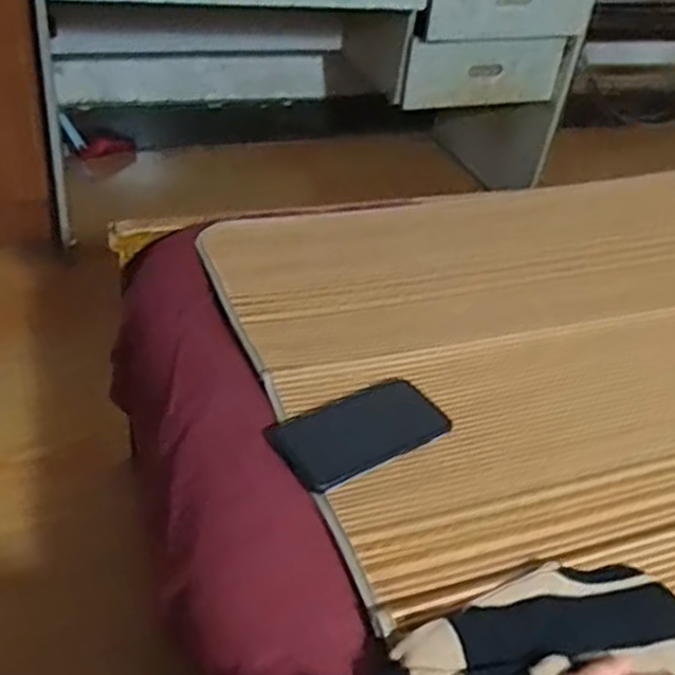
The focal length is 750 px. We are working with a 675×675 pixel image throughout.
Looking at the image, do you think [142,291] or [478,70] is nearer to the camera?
[142,291]

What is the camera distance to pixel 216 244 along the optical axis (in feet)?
2.885

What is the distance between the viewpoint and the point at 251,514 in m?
0.614

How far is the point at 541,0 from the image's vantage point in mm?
1483

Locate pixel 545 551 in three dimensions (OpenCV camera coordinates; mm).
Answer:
(166, 171, 608)

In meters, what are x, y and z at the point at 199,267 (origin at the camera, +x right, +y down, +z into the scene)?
(-0.161, -0.082, 0.862)

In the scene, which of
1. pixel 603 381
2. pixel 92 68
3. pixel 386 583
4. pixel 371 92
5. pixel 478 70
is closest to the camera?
pixel 386 583

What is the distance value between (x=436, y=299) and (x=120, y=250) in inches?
15.65

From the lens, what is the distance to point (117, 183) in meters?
2.042

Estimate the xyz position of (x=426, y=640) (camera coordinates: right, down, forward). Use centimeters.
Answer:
(5.9, 20.0, 50.4)

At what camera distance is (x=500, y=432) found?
70.2cm

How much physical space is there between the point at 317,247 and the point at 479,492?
38.0 centimetres

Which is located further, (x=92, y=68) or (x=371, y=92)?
(x=371, y=92)

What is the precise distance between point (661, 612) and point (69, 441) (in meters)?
0.918

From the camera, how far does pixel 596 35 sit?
6.802 ft

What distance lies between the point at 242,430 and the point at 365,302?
24.6cm

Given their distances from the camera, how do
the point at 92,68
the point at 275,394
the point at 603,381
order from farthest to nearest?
the point at 92,68 > the point at 603,381 > the point at 275,394

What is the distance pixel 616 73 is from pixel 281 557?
6.915ft

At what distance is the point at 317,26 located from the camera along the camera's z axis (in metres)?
1.774

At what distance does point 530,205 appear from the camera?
1.064m

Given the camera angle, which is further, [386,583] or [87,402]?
[87,402]

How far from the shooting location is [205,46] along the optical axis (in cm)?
179.8

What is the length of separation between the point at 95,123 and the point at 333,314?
138.7cm
